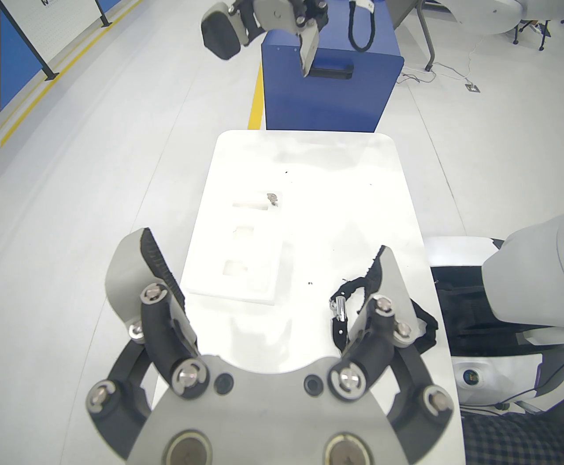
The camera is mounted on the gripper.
### What's the depth of point <132, 37> in this frame? Answer in m. No need to be exact.
2.5m

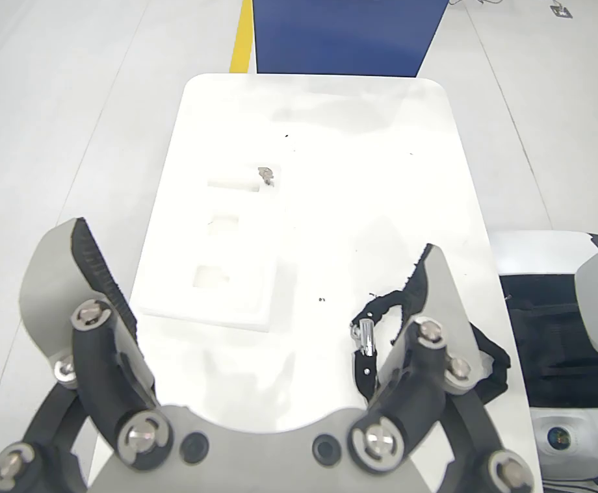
### What's the depth of point <270, 89> in this frame? Answer in m. No need to be exact.
0.7m

